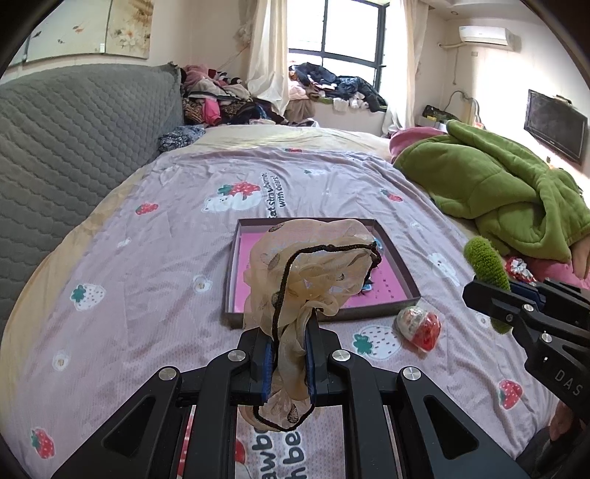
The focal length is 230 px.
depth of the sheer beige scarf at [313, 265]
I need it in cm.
9.9

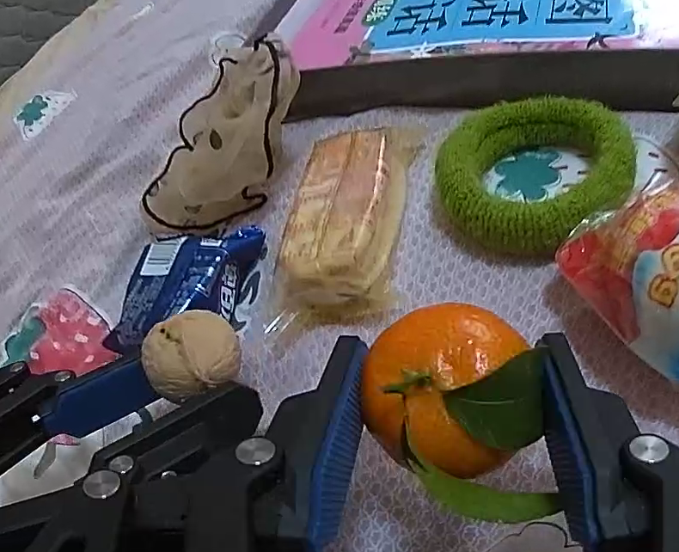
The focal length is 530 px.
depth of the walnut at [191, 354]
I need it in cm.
14.9

